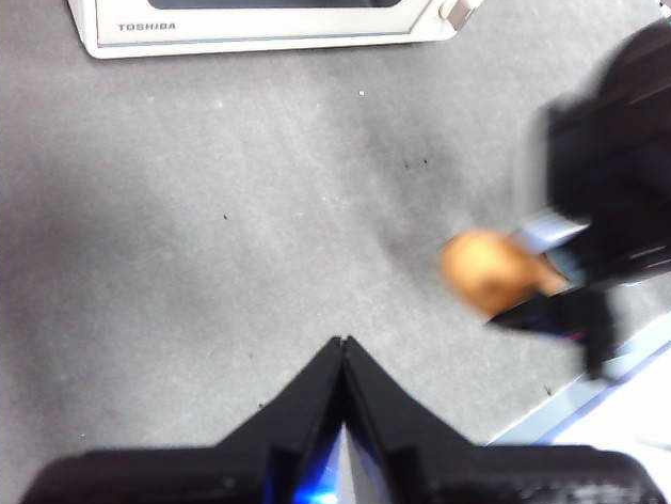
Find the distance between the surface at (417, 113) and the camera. Roughly 50.6 centimetres from the viewpoint.
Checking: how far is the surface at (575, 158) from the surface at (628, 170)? It's about 2.8 centimetres.
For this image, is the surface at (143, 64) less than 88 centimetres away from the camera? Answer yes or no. yes
